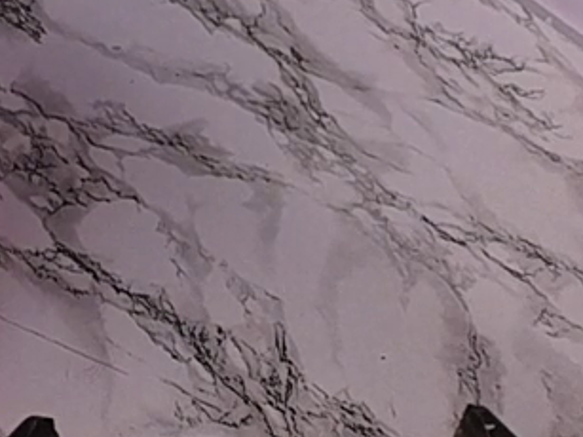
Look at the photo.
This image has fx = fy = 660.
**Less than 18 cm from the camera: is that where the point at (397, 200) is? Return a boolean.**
False

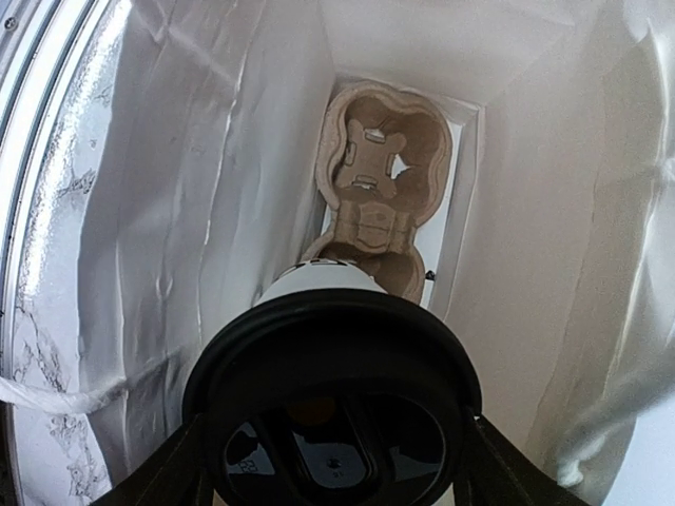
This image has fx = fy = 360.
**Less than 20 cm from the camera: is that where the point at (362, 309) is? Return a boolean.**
True

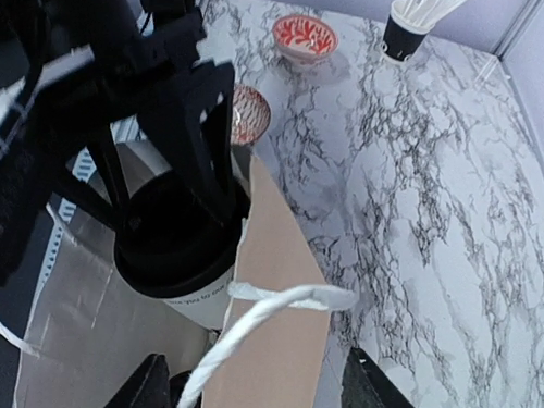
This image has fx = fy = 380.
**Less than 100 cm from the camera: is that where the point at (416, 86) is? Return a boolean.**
True

